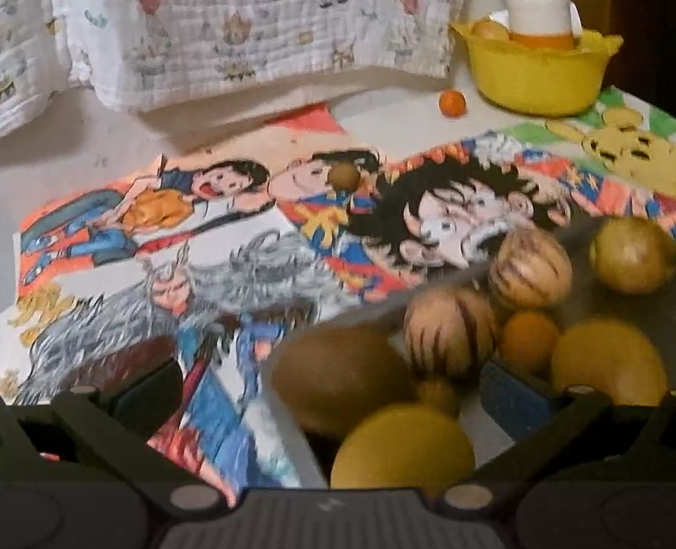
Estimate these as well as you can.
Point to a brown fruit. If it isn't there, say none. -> <339, 372>
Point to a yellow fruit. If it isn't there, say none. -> <402, 447>
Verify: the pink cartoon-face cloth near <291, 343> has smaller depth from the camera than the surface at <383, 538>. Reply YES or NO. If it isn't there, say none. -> none
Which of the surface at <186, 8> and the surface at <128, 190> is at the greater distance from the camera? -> the surface at <128, 190>
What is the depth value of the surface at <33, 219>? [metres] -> roughly 0.423 m
